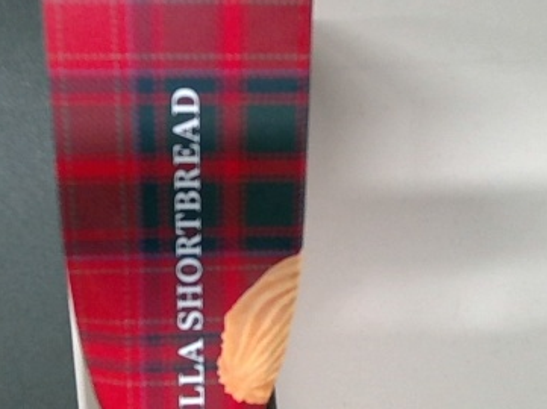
the point at [411, 221] distance from lens:
23 cm
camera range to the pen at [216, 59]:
Not found
